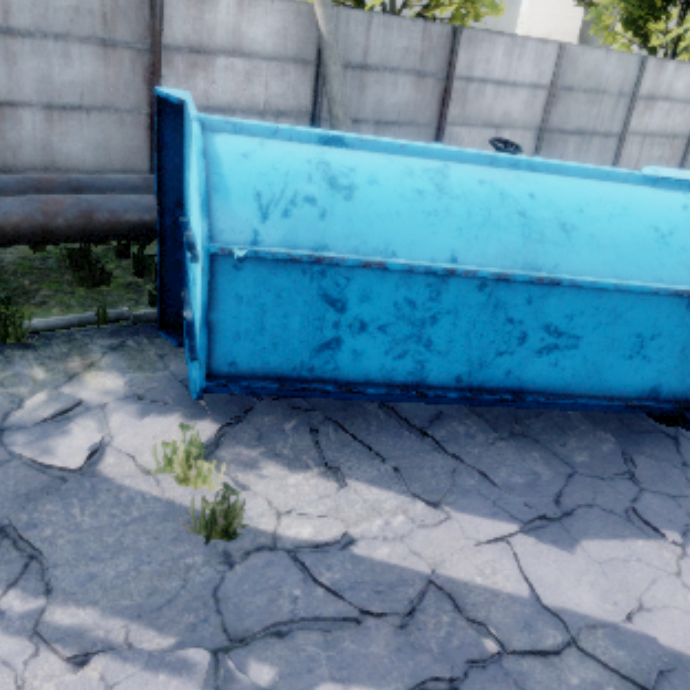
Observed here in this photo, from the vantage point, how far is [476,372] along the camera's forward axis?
6.85 meters

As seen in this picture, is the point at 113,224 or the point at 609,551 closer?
the point at 609,551

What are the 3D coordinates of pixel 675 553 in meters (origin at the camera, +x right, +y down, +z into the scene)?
(2.98, 1.88, 6.08)

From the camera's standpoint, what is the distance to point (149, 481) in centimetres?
618

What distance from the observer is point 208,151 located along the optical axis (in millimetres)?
6229

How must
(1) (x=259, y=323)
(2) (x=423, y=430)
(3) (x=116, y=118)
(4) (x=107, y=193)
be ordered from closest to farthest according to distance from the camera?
1. (1) (x=259, y=323)
2. (2) (x=423, y=430)
3. (4) (x=107, y=193)
4. (3) (x=116, y=118)

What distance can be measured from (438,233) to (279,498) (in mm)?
2717

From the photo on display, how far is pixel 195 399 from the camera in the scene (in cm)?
702

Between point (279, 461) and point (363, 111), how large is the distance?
882cm

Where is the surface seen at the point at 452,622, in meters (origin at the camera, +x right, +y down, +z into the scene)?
(0.80, 2.04, 5.10)

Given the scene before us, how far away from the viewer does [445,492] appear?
6.50m

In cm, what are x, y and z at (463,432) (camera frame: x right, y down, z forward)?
(128, 94, 744)

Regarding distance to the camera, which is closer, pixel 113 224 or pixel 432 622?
pixel 432 622

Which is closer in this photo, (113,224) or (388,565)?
(388,565)

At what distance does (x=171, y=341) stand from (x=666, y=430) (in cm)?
591

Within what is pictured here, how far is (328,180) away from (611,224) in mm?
2688

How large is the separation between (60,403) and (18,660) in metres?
2.94

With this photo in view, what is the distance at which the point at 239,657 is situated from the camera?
15.5 ft

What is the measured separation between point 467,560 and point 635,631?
1378 mm

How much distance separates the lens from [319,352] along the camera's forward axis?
21.6ft

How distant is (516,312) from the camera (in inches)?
257

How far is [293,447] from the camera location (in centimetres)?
685

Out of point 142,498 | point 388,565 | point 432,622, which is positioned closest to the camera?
point 432,622
